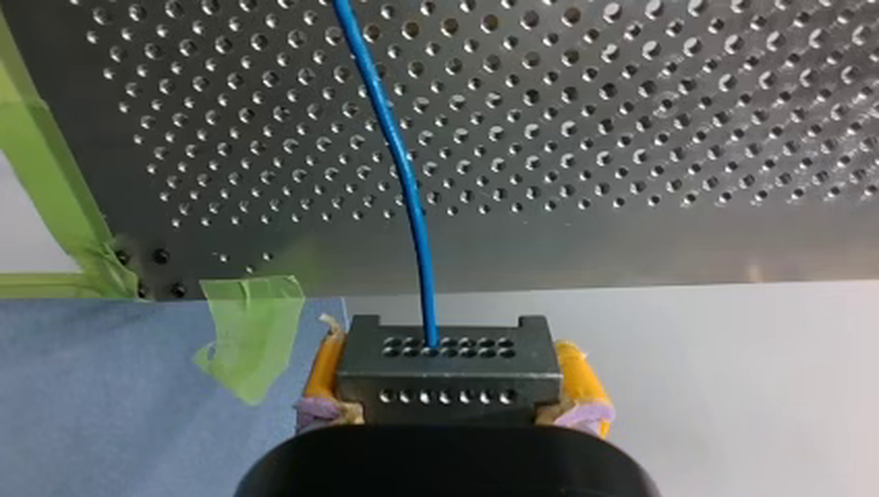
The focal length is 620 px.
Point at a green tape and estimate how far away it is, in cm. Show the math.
Pixel: (253, 305)
Opposite edges: (241, 397), (254, 278)
Span in pixels = √((254 - 241)² + (397 - 278)²) = 120 px
Actual span ≈ 8.4 cm
Distance from the camera = focal length · actual span / span in pixels = 620 · 8.4 / 120 = 43.4 cm
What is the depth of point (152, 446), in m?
0.58
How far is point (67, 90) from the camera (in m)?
0.35
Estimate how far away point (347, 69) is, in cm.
33.9
